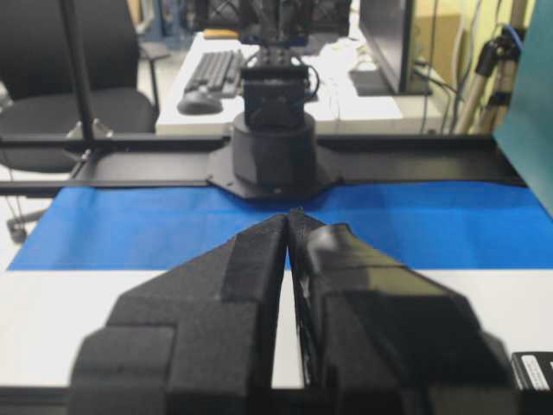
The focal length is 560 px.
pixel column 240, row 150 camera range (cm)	78.1
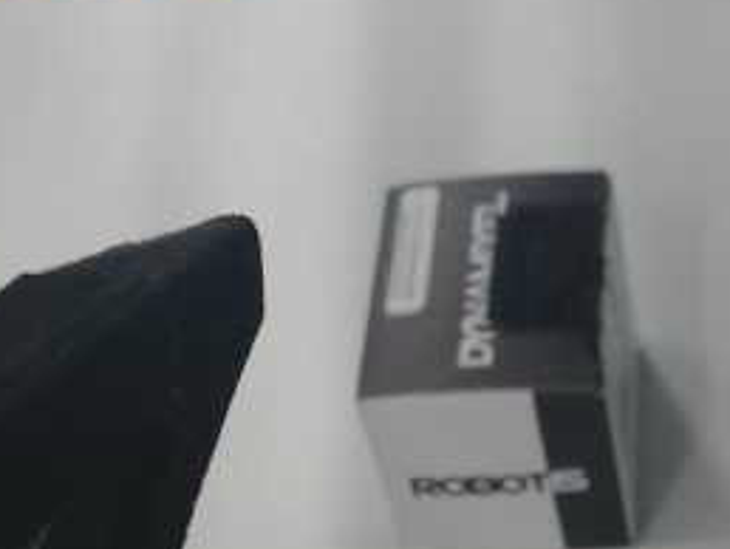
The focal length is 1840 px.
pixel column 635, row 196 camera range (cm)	44.2
